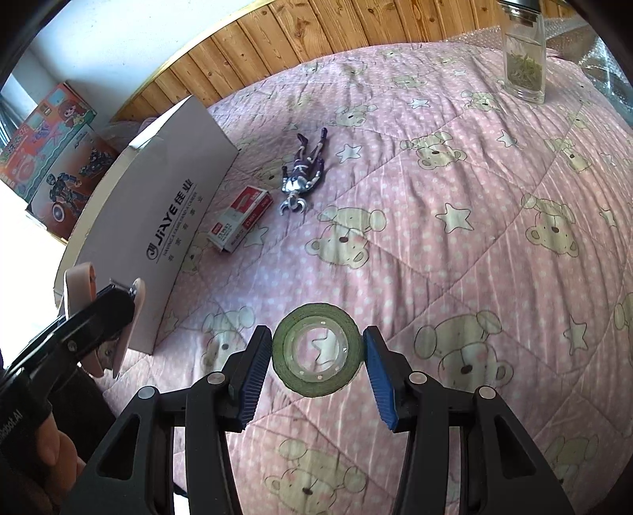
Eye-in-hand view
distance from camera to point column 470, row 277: 13.5 centimetres
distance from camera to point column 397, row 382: 7.6 centimetres
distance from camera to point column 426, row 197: 17.3 centimetres
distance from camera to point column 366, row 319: 15.2 centimetres
